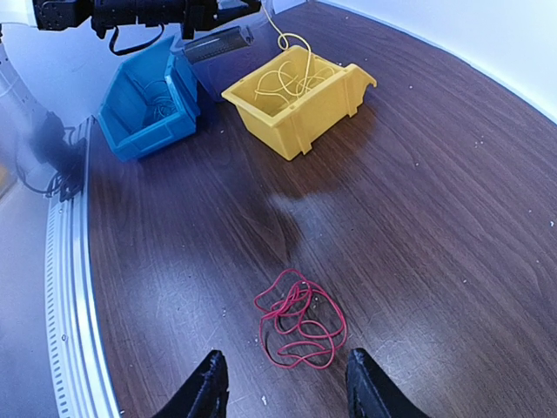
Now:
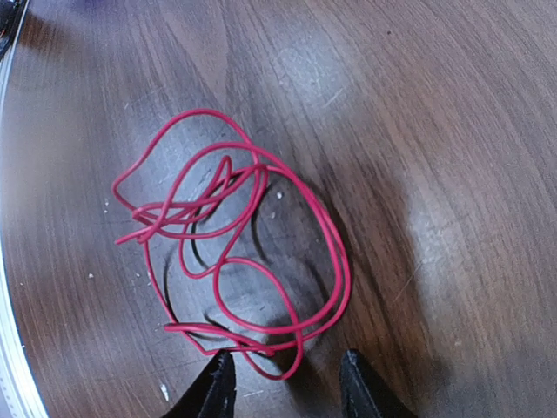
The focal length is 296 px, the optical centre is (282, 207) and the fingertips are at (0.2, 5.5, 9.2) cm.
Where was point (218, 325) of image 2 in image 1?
[293, 354]
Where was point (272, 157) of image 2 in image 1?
[315, 285]
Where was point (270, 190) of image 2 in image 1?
[312, 297]
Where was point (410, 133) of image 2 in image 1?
[362, 269]
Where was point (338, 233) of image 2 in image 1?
[340, 310]
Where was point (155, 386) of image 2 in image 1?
[257, 398]
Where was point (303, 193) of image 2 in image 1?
[326, 297]
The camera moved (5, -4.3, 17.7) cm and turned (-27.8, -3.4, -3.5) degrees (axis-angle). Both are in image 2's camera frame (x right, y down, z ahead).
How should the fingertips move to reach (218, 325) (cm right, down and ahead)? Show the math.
Same point in image 1: (293, 354)
Lens distortion: too large to triangulate
Estimated depth: about 11.4 cm
Right of the camera: about -2.6 cm
Down from the camera: about 4.9 cm
From the fingertips = (right, down, depth) - fingertips = (-2.6, 4.9, 11.4) - (0.2, 5.5, 9.2) = (-2.8, -0.6, 2.2) cm
Would closing now pinch that exact spot? no
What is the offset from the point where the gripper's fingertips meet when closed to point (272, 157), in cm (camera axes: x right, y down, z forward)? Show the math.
Same point in image 1: (315, 285)
Lens distortion: small
Corrected for the turn = (315, 285) rotated by (27.8, 3.4, 3.5) degrees = (332, 141)
Shift in x = 332 - 272 = 60 px
Pixels from centre = 332 - 282 = 50 px
Depth = (focal length * move right - pixels from centre * move ahead) / shift = (296 * 5 - 50 * 17.7) / 60 = (1480 - 885) / 60 = 595 / 60 = 9.9 cm
Right of the camera = (x - centre x) * depth / focal length = (272 - 282) * 9.9 / 296 = -0.3 cm
Down from the camera = (y - centre y) * depth / focal length = (157 - 207) * 9.9 / 296 = -1.7 cm
From the fingertips = (right, down, depth) - fingertips = (-0.3, -1.7, 9.9) - (0.2, 5.5, 9.2) = (-0.5, -7.2, 0.7) cm
Would closing now pinch that exact spot? no
